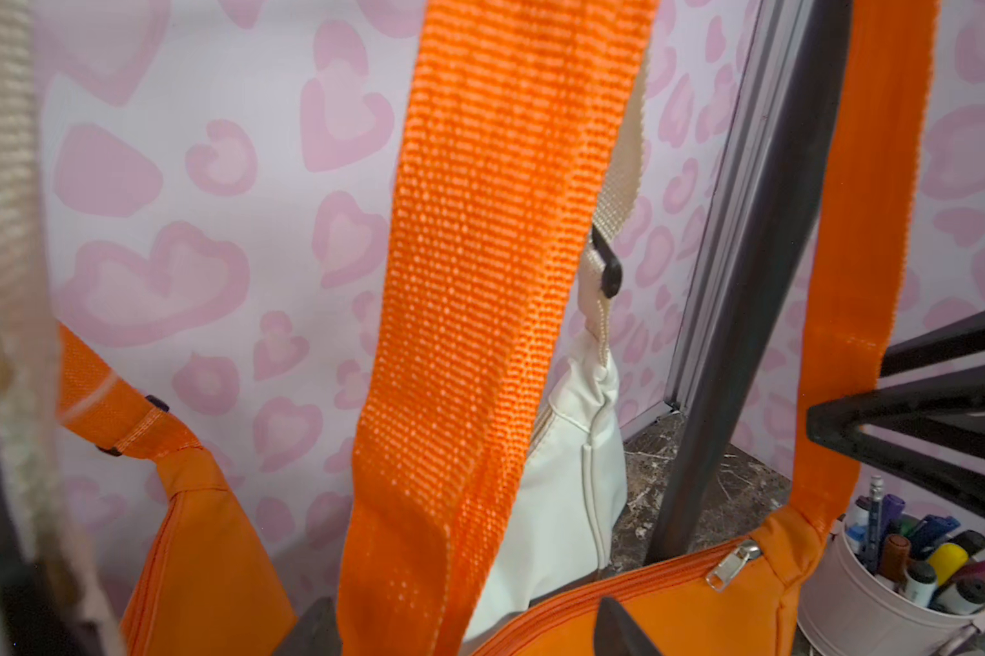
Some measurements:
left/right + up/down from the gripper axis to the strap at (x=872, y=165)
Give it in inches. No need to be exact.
Shift 4 in right and 3 in up.

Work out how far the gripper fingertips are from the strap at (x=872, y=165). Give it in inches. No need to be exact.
Around 6 in to the strap at (x=872, y=165).

